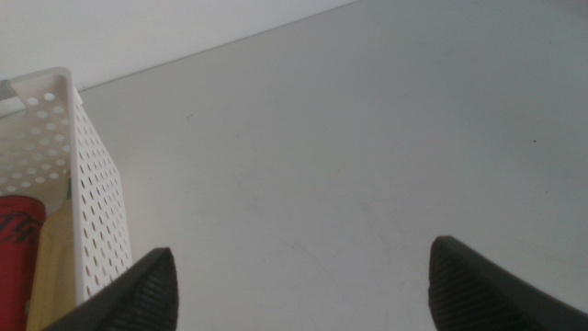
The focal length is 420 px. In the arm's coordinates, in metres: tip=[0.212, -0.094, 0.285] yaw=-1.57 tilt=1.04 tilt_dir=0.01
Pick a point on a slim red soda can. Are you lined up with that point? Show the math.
Slim red soda can: at (23, 215)
Going straight down, the gripper lands: below the image
Offset right in the image: about -0.274 m
Offset up in the image: about 0.169 m
Image right, in the arm's axes = (cos(yaw), sin(yaw)) = (cos(-1.57), sin(-1.57)) = (0.001, -1.000)
Image up, in the arm's axes = (-sin(yaw), cos(yaw)) = (1.000, 0.001)
Move = offset right * image right + offset up * image up = -0.274 * (0.001, -1.000) + 0.169 * (1.000, 0.001) = (0.169, 0.274) m
Goal = tip + move = (0.212, -0.094) + (0.169, 0.274) = (0.381, 0.180) m
Distance to move = sqrt(0.169^2 + 0.274^2) = 0.322 m
Lined up (within 0.02 m)? 0.322 >= 0.02, so no
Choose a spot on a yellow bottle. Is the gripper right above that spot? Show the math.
Yellow bottle: at (53, 284)
Going straight down, the gripper lands: below the image
Offset right in the image: about -0.199 m
Offset up in the image: about 0.084 m
Image right, in the arm's axes = (cos(yaw), sin(yaw)) = (cos(-1.57), sin(-1.57)) = (0.001, -1.000)
Image up, in the arm's axes = (-sin(yaw), cos(yaw)) = (1.000, 0.001)
Move = offset right * image right + offset up * image up = -0.199 * (0.001, -1.000) + 0.084 * (1.000, 0.001) = (0.084, 0.199) m
Goal = tip + move = (0.212, -0.094) + (0.084, 0.199) = (0.296, 0.105) m
Distance to move = sqrt(0.084^2 + 0.199^2) = 0.216 m
Lined up (within 0.02 m)? 0.216 >= 0.02, so no
